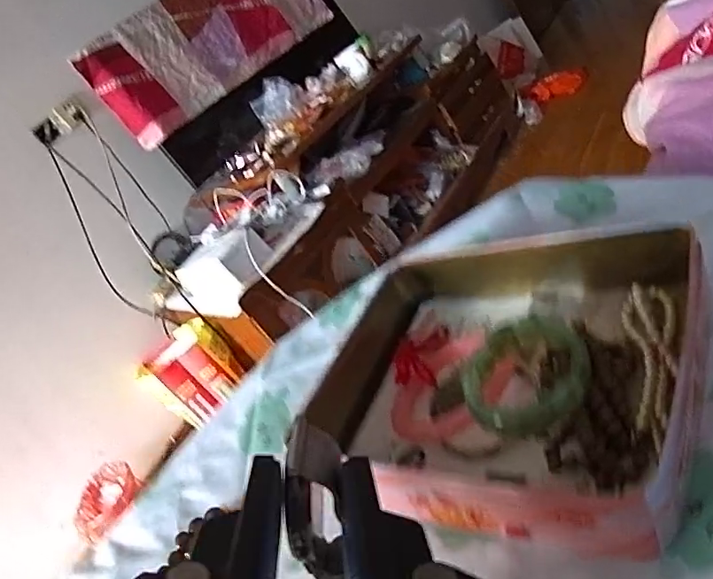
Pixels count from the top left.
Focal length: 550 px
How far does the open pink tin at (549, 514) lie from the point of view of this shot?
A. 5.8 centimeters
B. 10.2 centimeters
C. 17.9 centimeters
C

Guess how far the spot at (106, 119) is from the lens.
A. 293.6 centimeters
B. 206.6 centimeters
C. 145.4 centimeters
C

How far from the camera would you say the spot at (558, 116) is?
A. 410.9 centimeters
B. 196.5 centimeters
B

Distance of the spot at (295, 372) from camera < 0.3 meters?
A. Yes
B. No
B

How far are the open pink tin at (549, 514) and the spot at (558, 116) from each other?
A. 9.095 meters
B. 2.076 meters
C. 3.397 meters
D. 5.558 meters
B

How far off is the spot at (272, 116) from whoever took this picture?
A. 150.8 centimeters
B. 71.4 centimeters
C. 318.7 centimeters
A

